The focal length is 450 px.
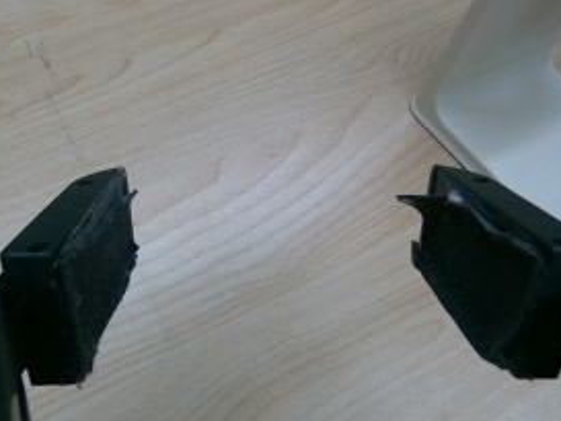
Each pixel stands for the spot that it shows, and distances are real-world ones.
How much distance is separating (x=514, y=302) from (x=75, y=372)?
0.080 meters

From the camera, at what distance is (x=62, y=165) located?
0.752ft

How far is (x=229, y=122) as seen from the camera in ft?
0.851

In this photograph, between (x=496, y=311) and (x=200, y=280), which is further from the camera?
(x=200, y=280)

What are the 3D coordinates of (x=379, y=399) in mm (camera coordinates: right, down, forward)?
(42, 81, 193)

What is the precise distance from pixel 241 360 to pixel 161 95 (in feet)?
0.529

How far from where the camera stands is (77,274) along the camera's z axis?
3.01 inches

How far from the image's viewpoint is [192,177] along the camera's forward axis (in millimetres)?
237

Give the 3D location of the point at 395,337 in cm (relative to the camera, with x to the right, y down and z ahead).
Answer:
(5.2, 5.8, 20.8)

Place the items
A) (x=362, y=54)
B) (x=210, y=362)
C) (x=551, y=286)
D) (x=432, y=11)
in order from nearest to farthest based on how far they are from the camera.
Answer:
(x=551, y=286)
(x=210, y=362)
(x=362, y=54)
(x=432, y=11)

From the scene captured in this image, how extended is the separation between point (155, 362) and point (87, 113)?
0.484ft

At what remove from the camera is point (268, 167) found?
0.247m

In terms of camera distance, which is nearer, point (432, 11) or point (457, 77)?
point (457, 77)

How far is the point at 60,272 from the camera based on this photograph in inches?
2.80

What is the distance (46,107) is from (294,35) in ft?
0.550

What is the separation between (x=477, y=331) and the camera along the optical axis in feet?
0.304

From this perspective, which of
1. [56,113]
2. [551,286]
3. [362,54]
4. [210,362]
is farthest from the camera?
[362,54]

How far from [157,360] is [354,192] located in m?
0.133

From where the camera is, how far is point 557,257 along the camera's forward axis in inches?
2.97

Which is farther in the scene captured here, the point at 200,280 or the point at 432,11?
the point at 432,11

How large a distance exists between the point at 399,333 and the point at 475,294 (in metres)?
0.123

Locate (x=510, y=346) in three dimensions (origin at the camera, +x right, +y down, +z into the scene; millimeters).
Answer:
(42, 25, 84)

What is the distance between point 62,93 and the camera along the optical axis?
25.3cm
